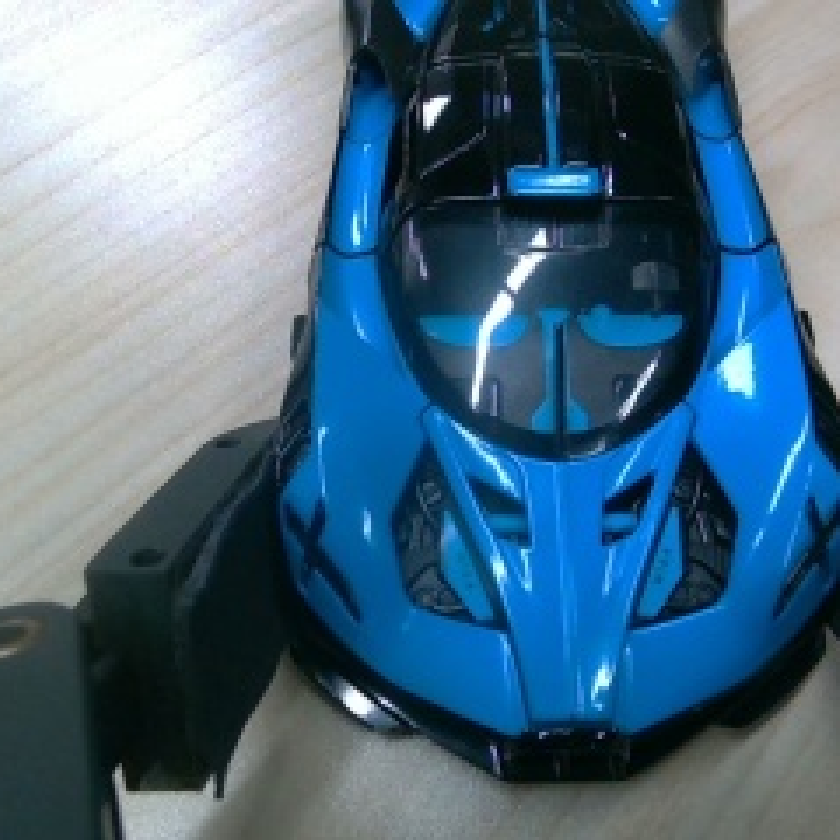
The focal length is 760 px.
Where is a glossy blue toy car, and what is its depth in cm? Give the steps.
Position in the image: (565, 463)
Edge pixels: (292, 388), (827, 388)
Size in pixels = 827 - 292 = 535 px
Real size ≈ 5.9 cm
Distance = focal length * real size / size in pixels = 760 * 5.9 / 535 = 8.4 cm
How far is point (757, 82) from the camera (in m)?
0.16
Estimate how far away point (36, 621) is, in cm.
6.2
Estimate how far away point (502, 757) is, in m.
0.07
